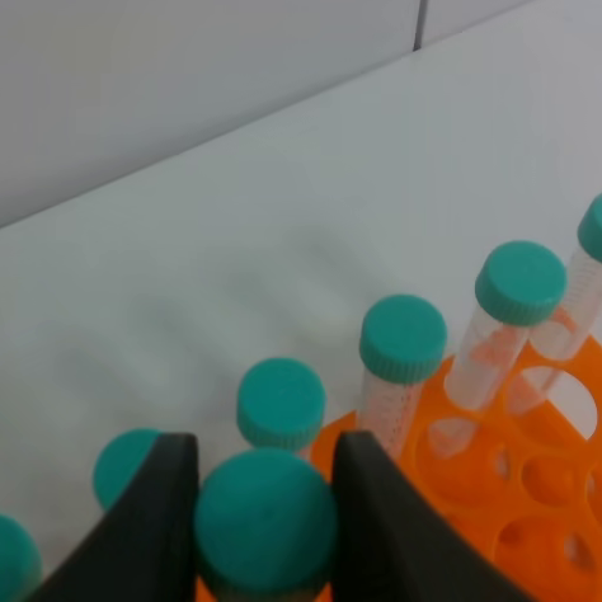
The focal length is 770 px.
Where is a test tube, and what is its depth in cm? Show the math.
Pixel: (264, 523)
Opposite edges: (194, 524), (337, 524)
Span in pixels = 337 - 194 = 143 px
Actual span ≈ 1.9 cm
Depth = focal length · actual span / span in pixels = 770 · 1.9 / 143 = 10.2 cm
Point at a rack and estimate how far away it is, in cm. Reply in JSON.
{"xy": [542, 499], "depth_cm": 24.0}
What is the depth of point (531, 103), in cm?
42.2
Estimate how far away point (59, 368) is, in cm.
31.7
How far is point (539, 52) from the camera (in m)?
0.453
